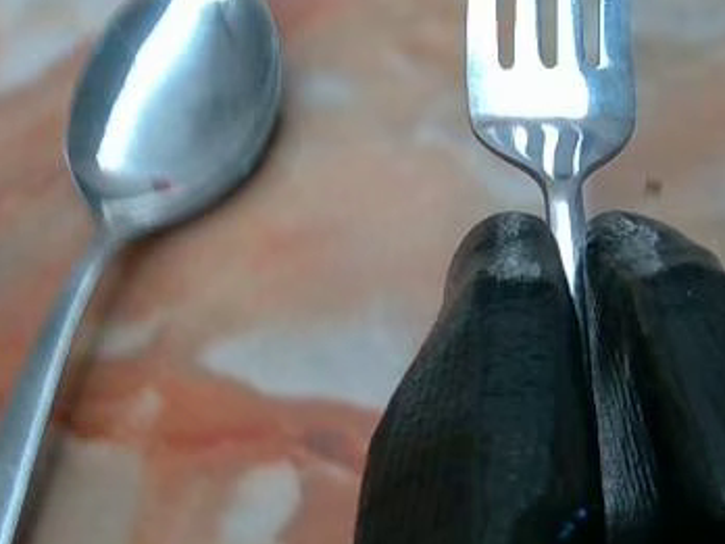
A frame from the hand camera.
the point at 353,67 depth value: 179 millimeters
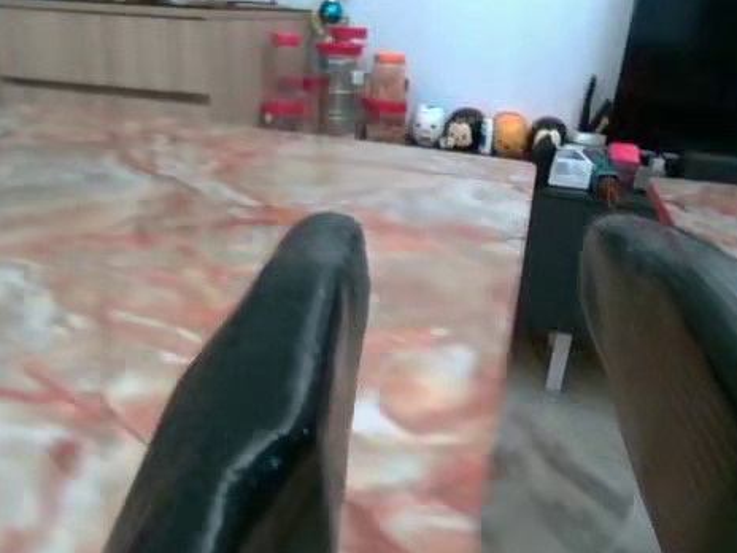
the point at 666,290 depth value: 72 millimeters
